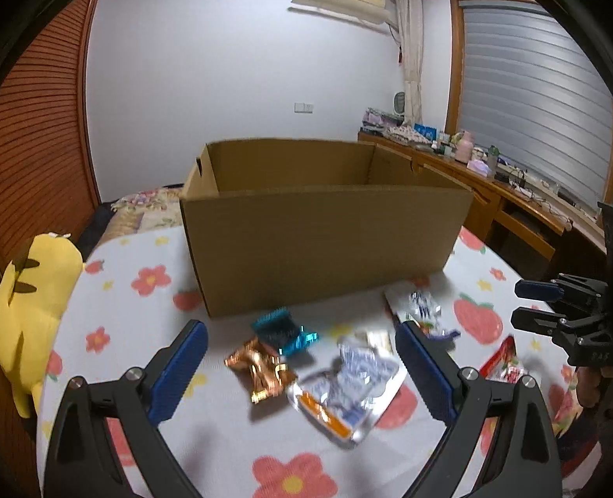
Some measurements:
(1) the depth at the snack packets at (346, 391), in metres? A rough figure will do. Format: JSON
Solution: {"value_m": 0.15}
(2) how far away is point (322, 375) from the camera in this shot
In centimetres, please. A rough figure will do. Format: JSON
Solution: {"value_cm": 17}
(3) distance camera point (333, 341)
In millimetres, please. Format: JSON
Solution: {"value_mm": 201}
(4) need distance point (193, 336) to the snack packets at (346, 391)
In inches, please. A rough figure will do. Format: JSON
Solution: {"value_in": 5}
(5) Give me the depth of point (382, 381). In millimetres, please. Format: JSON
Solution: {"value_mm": 155}
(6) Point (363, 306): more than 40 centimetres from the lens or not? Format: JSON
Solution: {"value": false}
